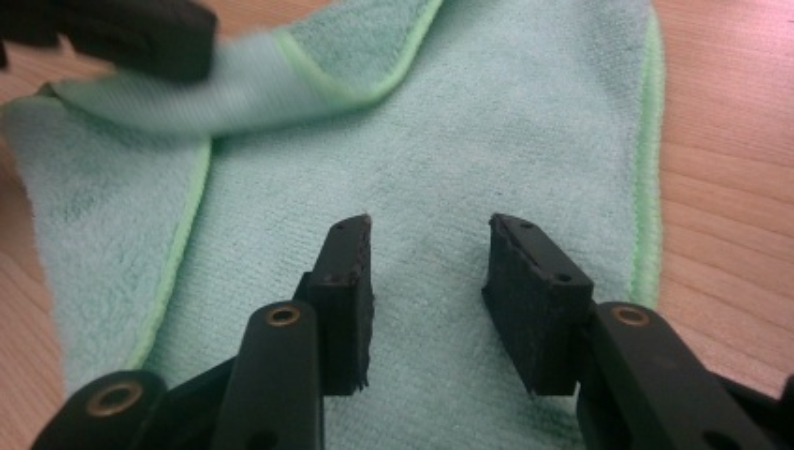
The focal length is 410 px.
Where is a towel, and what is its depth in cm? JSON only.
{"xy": [422, 113], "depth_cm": 15.0}
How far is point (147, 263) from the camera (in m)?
0.12
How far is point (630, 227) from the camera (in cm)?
11.3
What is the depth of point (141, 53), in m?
0.13
